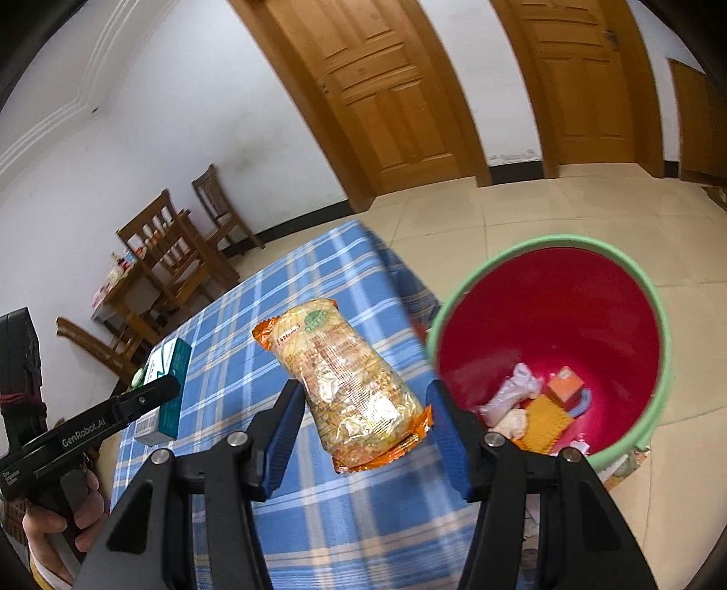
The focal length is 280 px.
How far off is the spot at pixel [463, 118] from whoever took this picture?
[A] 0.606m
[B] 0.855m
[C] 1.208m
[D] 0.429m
[C] 1.208m
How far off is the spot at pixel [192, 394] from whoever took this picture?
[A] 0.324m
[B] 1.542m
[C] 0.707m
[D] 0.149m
[A] 0.324m
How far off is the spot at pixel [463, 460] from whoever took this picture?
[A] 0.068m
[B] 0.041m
[A] 0.068m
